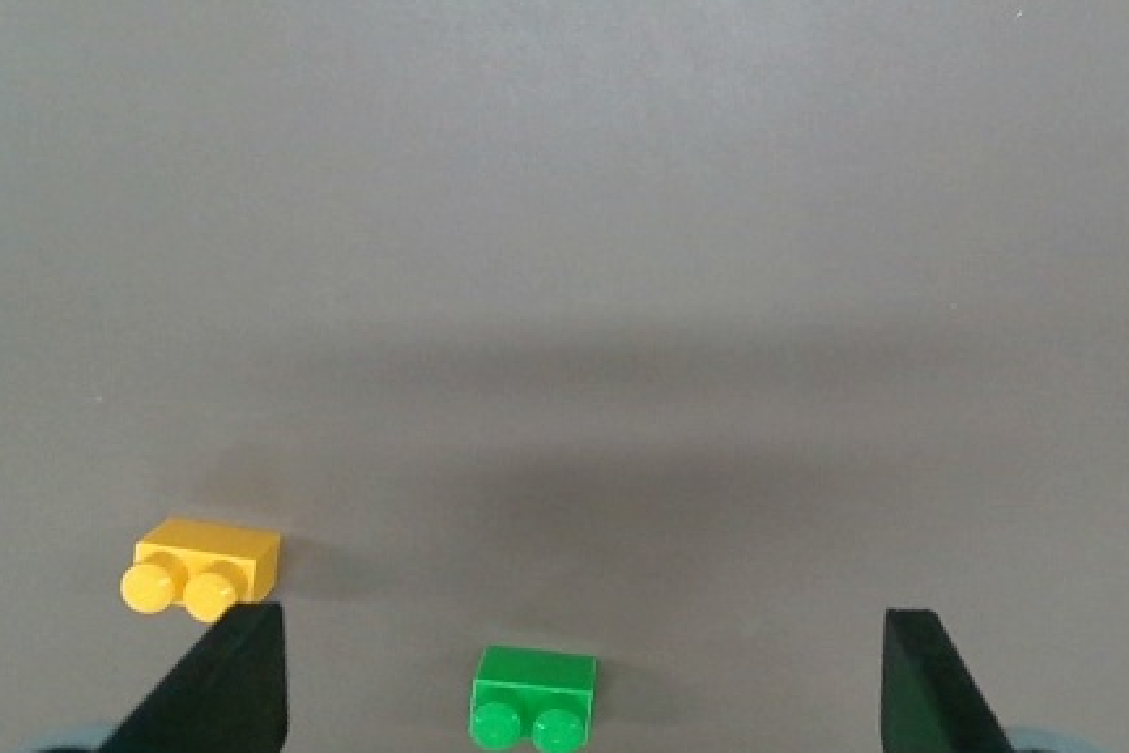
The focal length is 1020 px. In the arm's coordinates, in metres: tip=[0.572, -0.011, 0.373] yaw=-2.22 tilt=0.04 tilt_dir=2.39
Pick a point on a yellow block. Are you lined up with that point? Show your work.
Yellow block: pixel (194, 563)
Where the gripper would land: (638, 270)
Gap right in the picture ≈ -0.230 m
Gap up in the picture ≈ -0.142 m
Picture right, in the arm's axes = (cos(yaw), sin(yaw)) = (cos(-2.22), sin(-2.22)) = (-0.605, -0.797)
Picture up, in the arm's axes = (-sin(yaw), cos(yaw)) = (0.797, -0.605)
Move = gap right × picture right + gap up × picture up = -0.230 × (-0.605, -0.797) + (-0.142) × (0.797, -0.605) = (0.026, 0.269) m
Target = tip + move = (0.572, -0.011) + (0.026, 0.269) = (0.598, 0.258) m
Distance to move = √(0.026² + 0.269²) = 0.270 m
Lined up (within 0.02 m)? 0.270 ≥ 0.02, so no
